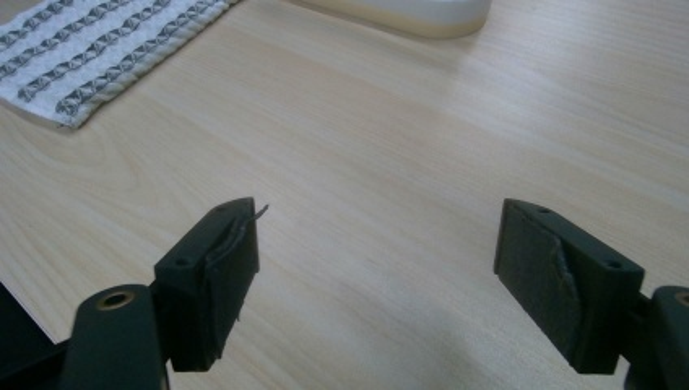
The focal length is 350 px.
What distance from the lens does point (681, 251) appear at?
13.9 cm

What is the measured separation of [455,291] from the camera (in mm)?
135

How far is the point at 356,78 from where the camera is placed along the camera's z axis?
0.687 ft

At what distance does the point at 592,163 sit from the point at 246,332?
170 millimetres

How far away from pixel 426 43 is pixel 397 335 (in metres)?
0.182

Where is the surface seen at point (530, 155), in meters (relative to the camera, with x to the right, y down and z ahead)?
(0.090, -0.019, 0.170)

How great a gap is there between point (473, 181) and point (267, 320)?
108 mm

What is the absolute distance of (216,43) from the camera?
23.9 centimetres

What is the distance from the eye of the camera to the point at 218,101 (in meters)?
0.205

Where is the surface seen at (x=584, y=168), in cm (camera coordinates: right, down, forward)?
(11.2, -1.2, 16.4)

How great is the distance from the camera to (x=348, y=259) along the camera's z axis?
0.145 m

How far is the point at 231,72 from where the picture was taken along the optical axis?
220 mm

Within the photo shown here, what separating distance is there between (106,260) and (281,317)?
83mm

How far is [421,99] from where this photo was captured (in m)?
0.196

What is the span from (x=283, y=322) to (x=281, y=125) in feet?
0.340

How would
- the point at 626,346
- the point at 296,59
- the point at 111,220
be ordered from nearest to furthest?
1. the point at 626,346
2. the point at 111,220
3. the point at 296,59

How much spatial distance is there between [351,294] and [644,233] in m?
0.123

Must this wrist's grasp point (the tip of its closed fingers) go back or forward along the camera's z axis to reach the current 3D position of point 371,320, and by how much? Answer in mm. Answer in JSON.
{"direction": "forward", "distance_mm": 18}

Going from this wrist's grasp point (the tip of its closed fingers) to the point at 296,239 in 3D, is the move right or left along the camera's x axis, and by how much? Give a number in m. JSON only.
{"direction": "left", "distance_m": 0.029}

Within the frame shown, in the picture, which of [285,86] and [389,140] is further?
[285,86]

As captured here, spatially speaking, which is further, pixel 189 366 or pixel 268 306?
pixel 268 306

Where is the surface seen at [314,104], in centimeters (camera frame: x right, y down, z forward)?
(-1.7, -5.1, 19.8)

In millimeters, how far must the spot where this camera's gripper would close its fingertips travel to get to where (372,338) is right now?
48

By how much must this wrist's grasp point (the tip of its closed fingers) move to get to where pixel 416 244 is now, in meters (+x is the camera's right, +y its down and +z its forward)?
(0.021, 0.014, 0.034)

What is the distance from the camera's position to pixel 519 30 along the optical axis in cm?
22.9

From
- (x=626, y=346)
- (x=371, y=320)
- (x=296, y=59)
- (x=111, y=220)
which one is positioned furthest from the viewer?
(x=296, y=59)

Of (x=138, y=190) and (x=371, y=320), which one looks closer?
(x=371, y=320)
